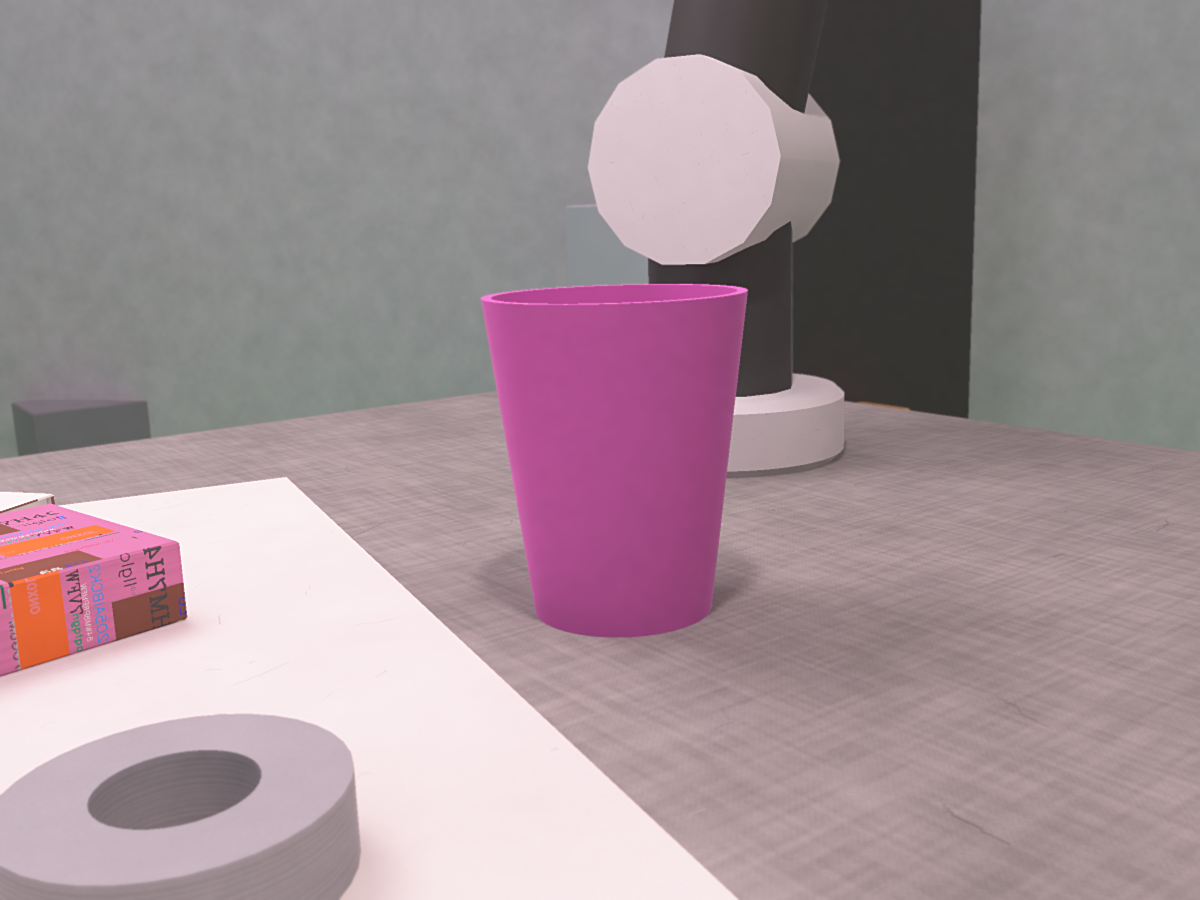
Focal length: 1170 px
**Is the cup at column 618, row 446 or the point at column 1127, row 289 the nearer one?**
The cup at column 618, row 446

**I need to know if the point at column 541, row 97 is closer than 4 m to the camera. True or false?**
True

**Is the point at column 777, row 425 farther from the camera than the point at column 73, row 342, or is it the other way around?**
The point at column 73, row 342

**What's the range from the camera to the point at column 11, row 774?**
0.277 m

